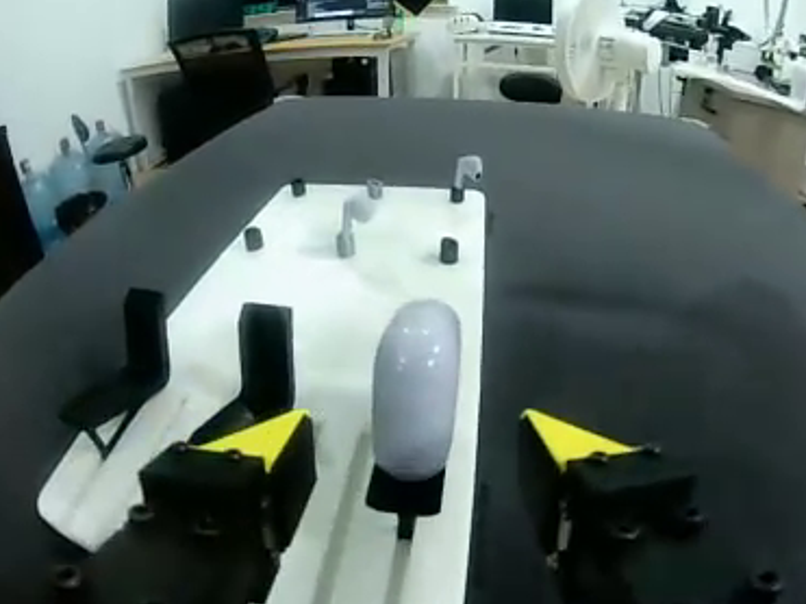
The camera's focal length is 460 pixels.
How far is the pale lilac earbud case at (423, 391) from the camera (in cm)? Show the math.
True size ~ 2.1 cm
Edge pixels: (375, 388), (455, 393)
Size in the image = sqrt((455 - 375)**2 + (393 - 388)**2) = 80 px
Depth = focal length * true size / size in the image = 460 * 2.1 / 80 = 12.1 cm
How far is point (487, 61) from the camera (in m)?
2.35
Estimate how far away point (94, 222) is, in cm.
33.1
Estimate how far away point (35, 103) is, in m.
1.65
